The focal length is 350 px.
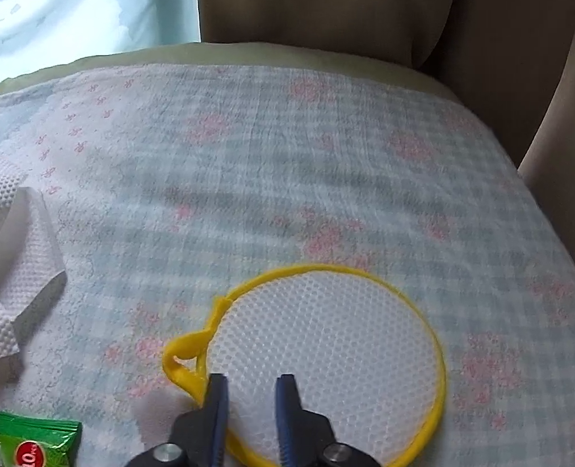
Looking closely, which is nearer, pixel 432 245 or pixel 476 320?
pixel 476 320

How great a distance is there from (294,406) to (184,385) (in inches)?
2.06

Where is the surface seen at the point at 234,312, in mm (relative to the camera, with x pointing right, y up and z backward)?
(-24, -36, -153)

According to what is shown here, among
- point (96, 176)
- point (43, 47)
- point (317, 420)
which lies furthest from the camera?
point (43, 47)

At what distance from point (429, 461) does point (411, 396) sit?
3.5 cm

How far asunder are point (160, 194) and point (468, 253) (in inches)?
8.19

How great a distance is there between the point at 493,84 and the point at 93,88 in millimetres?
560

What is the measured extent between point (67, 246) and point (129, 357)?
95mm

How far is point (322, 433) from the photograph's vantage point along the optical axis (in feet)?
0.266

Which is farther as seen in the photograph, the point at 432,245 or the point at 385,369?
the point at 432,245

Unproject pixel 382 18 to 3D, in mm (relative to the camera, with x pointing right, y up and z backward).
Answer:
(143, 319, -425)

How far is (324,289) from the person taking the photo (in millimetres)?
169

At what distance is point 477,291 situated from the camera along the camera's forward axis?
0.190 metres

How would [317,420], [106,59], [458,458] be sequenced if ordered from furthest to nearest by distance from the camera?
[106,59]
[458,458]
[317,420]

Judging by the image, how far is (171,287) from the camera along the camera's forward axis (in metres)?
0.178

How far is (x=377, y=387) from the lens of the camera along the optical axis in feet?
0.439

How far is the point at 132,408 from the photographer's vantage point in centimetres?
13.3

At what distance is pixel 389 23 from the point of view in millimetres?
429

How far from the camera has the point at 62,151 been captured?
0.261m

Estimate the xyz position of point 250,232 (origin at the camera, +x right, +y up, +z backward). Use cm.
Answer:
(-2.2, 0.1, -20.7)

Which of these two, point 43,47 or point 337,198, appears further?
point 43,47

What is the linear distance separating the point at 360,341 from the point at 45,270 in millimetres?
189

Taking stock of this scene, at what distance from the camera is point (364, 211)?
0.225 metres
